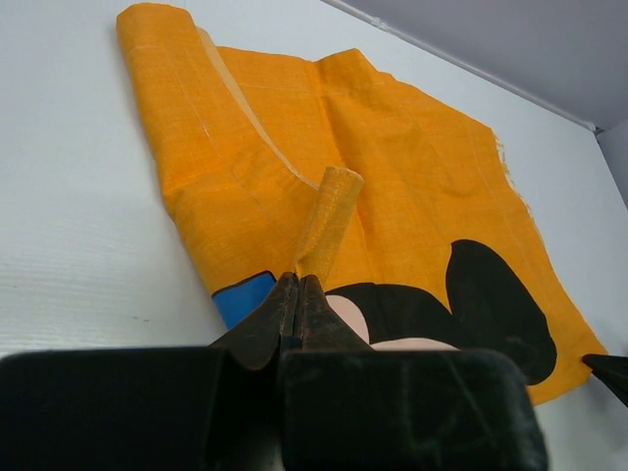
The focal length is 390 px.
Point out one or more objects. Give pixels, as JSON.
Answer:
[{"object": "placemat", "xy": [329, 208]}]

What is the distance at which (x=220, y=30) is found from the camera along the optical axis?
1.376 ft

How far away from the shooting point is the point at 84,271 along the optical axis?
0.25 m

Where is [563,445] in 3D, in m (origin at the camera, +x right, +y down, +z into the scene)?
(0.247, 0.205, 0.379)

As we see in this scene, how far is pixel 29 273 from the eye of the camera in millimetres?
237

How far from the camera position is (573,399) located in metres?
0.41

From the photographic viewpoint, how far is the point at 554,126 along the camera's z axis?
73.3 centimetres

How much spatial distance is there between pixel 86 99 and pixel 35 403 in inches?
13.61

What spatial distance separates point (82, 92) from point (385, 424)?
366 mm

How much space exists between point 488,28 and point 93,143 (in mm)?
583

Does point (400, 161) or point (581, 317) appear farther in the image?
point (581, 317)

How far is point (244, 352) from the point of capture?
77 mm

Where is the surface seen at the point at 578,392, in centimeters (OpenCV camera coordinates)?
(29.2, 16.8, 42.4)

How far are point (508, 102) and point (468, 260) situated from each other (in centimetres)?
40.8

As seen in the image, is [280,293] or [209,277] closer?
[280,293]

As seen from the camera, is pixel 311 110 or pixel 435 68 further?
pixel 435 68

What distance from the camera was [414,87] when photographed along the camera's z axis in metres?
0.51

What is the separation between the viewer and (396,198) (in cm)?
40.3
